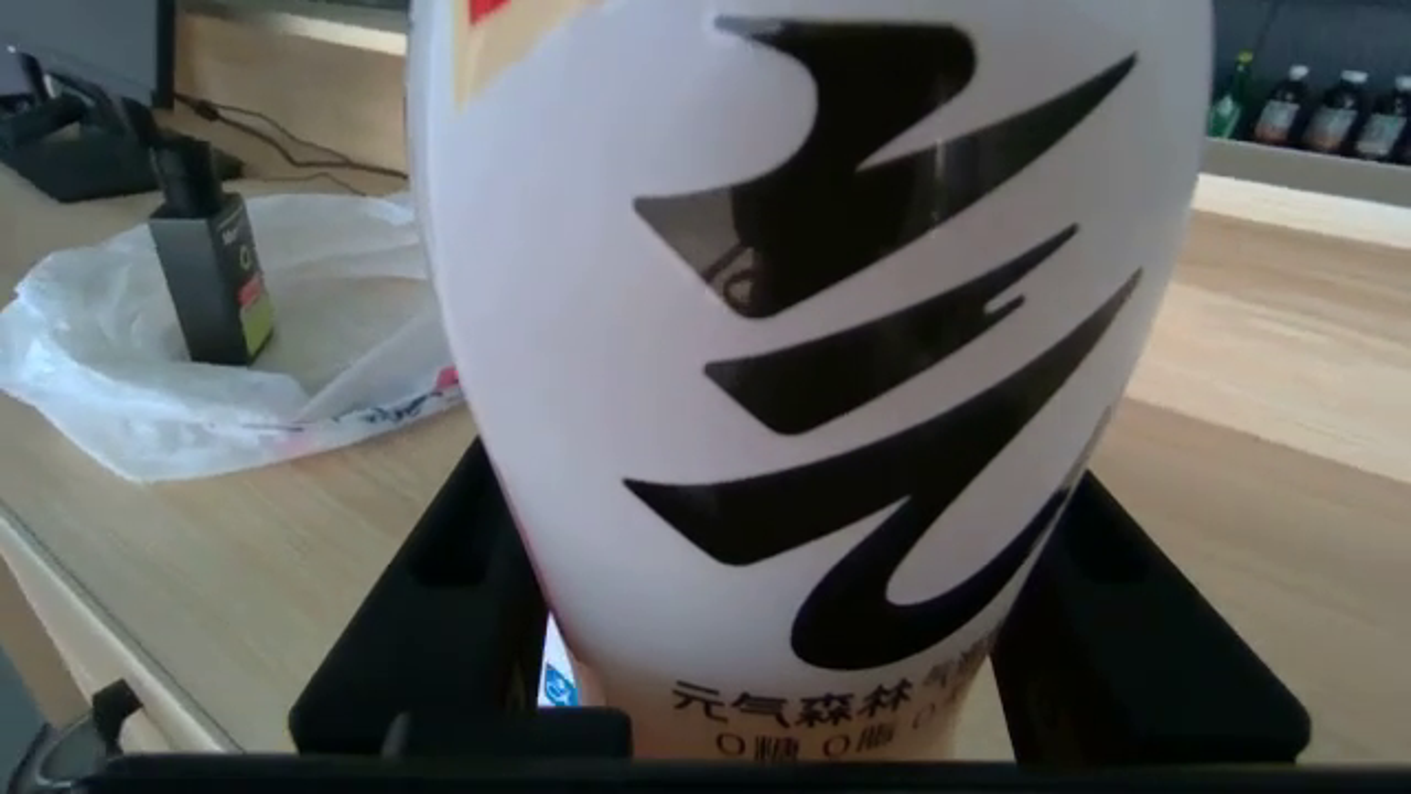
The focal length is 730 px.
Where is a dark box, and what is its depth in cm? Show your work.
Location: (210, 276)
Edges: (161, 262), (252, 237)
Apparent span = √((252 − 161)² + (262 − 237)²) = 94 px
Physical span ≈ 5.5 cm
Depth = focal length × physical span / apparent span = 730 × 5.5 / 94 = 42.7 cm
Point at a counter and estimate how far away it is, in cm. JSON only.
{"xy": [1279, 444], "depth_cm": 48.0}
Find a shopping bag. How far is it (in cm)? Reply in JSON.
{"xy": [131, 389], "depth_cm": 35.3}
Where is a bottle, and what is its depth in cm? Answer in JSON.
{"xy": [816, 376], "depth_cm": 5.7}
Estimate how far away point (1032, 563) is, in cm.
8.0
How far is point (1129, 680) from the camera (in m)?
0.070
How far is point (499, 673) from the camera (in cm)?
7.5
